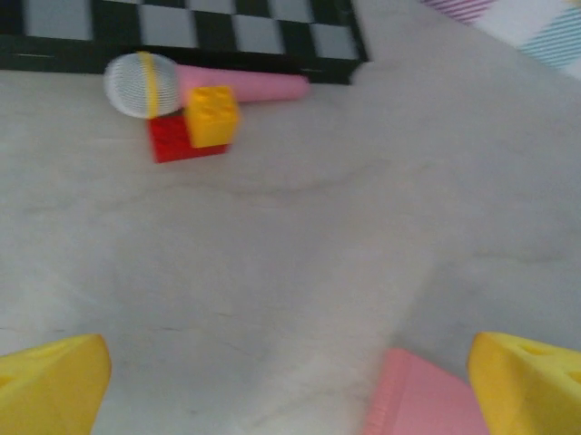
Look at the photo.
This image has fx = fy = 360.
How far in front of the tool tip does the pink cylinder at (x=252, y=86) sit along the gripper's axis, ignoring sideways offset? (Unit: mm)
Roughly 280 mm.
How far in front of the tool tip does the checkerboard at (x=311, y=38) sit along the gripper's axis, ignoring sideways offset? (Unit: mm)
Roughly 320 mm.
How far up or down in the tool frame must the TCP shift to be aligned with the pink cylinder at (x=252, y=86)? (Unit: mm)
Up: 38 mm.
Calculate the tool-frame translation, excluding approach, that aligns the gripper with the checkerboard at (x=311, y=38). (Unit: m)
Right: 0.026 m / up: 0.079 m.
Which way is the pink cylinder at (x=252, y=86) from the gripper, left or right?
Left.
